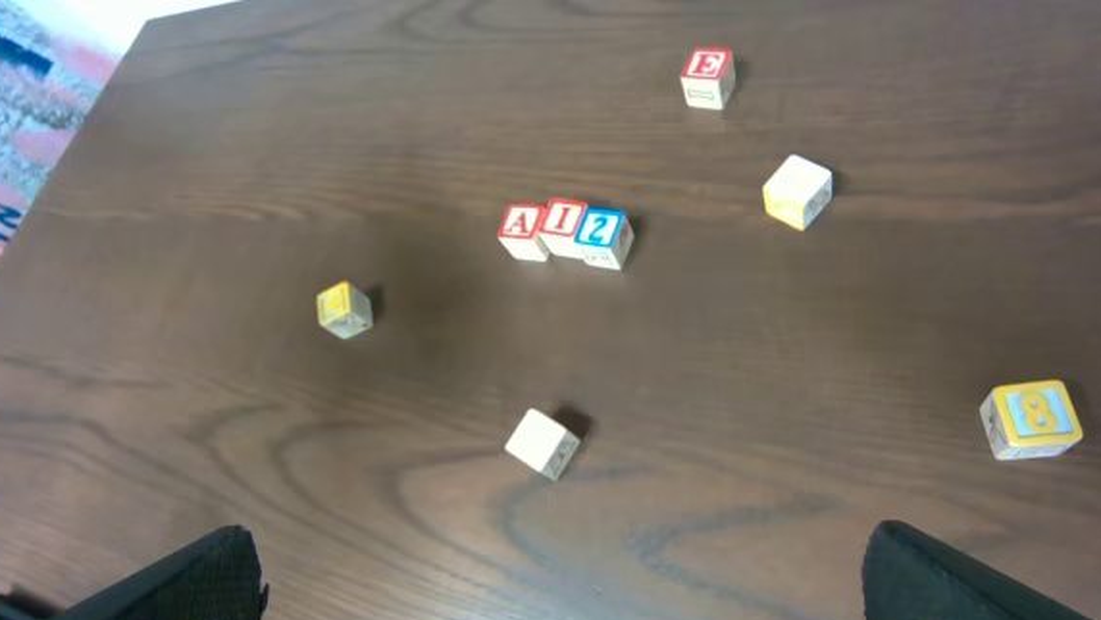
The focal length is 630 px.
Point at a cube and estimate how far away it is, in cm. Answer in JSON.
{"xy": [799, 183], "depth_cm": 39.0}
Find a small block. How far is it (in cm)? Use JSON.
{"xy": [347, 314], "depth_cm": 48.8}
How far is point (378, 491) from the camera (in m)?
0.447
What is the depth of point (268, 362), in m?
0.538
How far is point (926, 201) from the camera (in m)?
0.387
